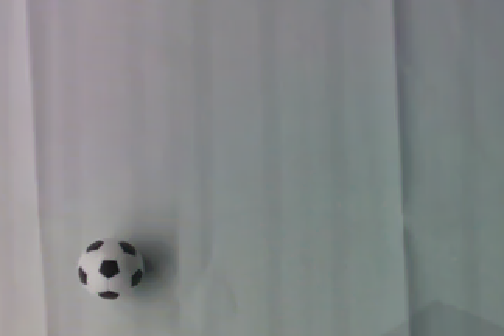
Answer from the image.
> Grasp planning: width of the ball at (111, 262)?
~3.5 centimeters
